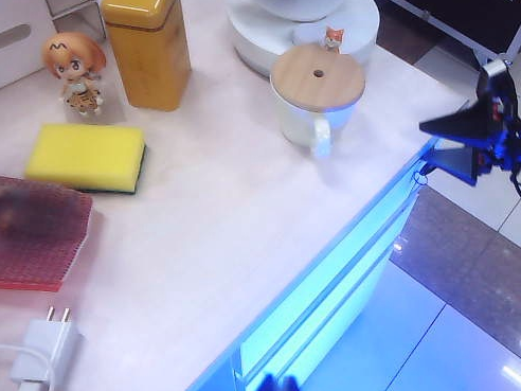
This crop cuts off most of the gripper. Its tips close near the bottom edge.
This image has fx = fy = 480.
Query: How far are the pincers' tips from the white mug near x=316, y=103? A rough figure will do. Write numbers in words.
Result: four hundred twenty-eight millimetres
